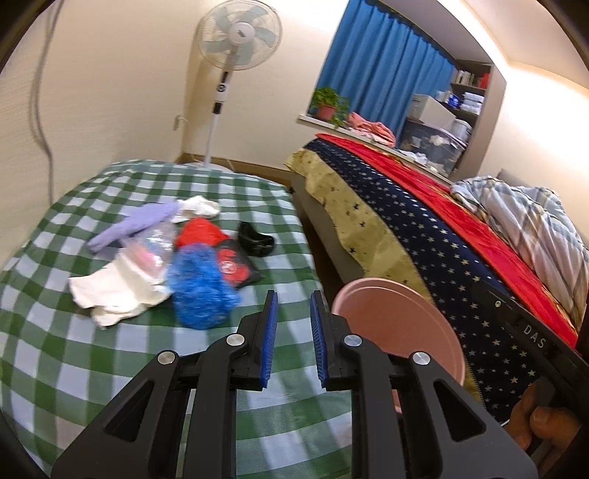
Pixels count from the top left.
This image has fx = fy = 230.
Input: Need depth of the blue fluffy wad @ (200, 285) from the camera. Give it in centimetres. Just the number.
Output: 20.5
Input: Looking at this photo, what's the depth of pixel (402, 244)? Give it in centimetres. Just the number.
Output: 45.6
Input: Tell me the distance between the red-and-black packet @ (235, 265) and pixel (436, 227). Give it in centimetres. Just the number.
Output: 38.0
Input: Is the red-and-black packet @ (235, 265) or pixel (436, 227) the nearer one?
Output: red-and-black packet @ (235, 265)
Input: Looking at this photo, would you say pixel (372, 228) is nearer to the camera than pixel (434, 229)?
Output: no
Input: Depth estimate for pixel (142, 324), please. Give it in centimetres. Just the number.
Output: 17.7
Input: Which lies at a shorter distance from the camera: pixel (429, 139) or pixel (428, 269)?
Output: pixel (428, 269)
Input: Give an estimate of the distance between pixel (428, 269) and the blue fluffy wad @ (200, 285). Give it in centimetres. Just the number.
Output: 39.9
